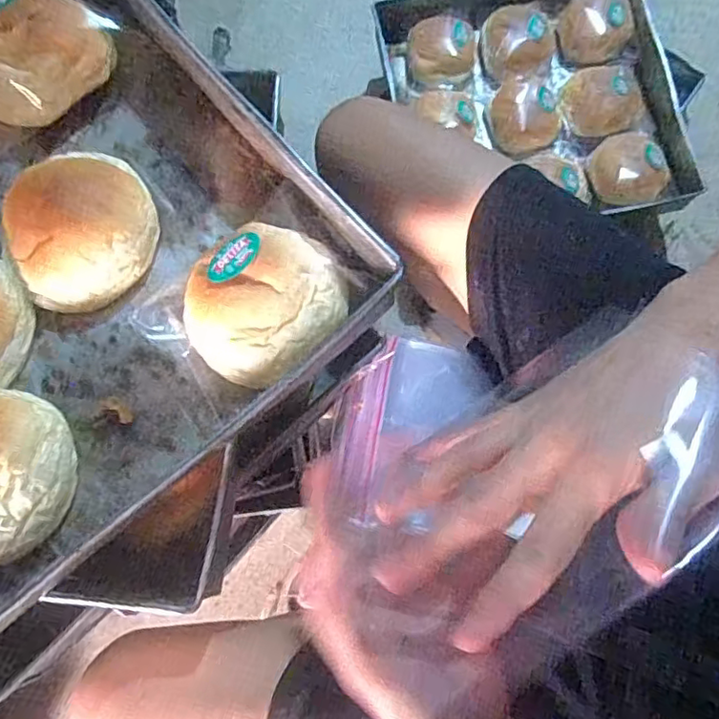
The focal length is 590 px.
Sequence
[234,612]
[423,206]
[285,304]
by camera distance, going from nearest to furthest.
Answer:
[285,304], [423,206], [234,612]

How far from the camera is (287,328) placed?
37.4 centimetres

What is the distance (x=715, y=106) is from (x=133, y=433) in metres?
1.010

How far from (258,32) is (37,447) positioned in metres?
0.883

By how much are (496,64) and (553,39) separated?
92 mm

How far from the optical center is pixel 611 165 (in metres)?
0.847

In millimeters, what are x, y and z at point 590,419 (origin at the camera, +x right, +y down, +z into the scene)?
(99, 26, 255)

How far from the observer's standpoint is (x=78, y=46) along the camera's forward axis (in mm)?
428

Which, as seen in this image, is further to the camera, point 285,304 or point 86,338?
point 86,338

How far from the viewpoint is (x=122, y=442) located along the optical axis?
1.307 feet

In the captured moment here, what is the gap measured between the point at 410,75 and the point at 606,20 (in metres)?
0.305

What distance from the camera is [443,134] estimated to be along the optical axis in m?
0.498

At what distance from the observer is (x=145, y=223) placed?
0.413 meters

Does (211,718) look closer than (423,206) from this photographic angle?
Yes

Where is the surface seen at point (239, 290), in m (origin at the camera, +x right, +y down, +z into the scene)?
(-0.076, -0.043, 0.375)

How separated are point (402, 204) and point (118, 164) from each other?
220mm

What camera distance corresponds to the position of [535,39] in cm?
90.5

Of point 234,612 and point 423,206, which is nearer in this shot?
point 423,206

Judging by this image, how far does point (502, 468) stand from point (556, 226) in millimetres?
264

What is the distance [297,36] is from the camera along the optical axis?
3.318ft

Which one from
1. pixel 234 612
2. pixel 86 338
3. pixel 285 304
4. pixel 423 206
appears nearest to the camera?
pixel 285 304

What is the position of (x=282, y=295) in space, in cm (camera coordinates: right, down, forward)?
(-4.9, -4.1, 37.7)

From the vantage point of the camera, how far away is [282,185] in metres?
0.436
